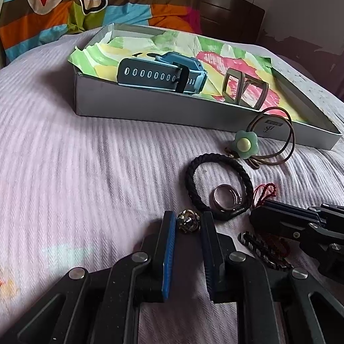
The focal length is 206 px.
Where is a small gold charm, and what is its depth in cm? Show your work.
Pixel: (187, 221)
Opposite edges: (188, 209), (188, 233)
Size in the image = 233 − 209 = 24 px
Physical size ≈ 1.3 cm
Distance from the camera = focal length × physical size ÷ size in the image = 206 × 1.3 ÷ 24 = 11.2 cm
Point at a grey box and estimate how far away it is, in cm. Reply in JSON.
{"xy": [156, 104], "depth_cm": 15.0}
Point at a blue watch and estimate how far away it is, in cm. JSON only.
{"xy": [156, 72], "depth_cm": 12.8}
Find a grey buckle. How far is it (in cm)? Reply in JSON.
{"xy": [243, 88], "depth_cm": 16.8}
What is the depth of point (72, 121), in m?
0.127
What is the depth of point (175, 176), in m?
0.130
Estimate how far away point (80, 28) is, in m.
0.826
